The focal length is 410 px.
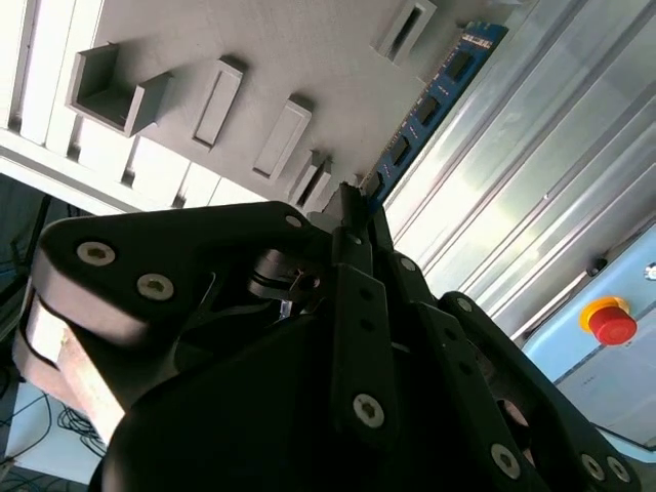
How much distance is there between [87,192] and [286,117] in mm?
168

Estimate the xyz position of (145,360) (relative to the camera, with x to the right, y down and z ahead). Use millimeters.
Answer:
(-33, 21, 73)

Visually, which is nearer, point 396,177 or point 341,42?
point 396,177

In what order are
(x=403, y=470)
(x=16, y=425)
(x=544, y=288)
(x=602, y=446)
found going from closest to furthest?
(x=403, y=470) → (x=602, y=446) → (x=544, y=288) → (x=16, y=425)

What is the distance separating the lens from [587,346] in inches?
13.14

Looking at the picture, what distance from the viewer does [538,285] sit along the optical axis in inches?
13.46

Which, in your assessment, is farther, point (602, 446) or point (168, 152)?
point (168, 152)

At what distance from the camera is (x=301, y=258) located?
0.112m

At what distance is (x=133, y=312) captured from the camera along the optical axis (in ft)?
0.225

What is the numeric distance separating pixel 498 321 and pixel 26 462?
7.034ft

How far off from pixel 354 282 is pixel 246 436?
47 mm

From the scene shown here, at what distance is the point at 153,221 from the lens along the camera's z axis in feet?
0.294

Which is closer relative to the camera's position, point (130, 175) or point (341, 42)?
point (341, 42)

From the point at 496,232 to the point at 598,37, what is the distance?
14.1 centimetres

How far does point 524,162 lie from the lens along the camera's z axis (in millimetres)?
286

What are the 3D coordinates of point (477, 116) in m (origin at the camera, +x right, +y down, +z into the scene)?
(0.100, -0.084, 0.269)

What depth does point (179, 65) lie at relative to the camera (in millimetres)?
249

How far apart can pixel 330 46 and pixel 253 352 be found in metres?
0.217

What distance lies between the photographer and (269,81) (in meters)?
0.253

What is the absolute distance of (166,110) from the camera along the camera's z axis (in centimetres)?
26.4

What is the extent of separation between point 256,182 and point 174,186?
64mm

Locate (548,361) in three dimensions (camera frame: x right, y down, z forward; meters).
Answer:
(0.189, 0.101, 0.343)

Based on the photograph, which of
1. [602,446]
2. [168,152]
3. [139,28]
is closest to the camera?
[602,446]
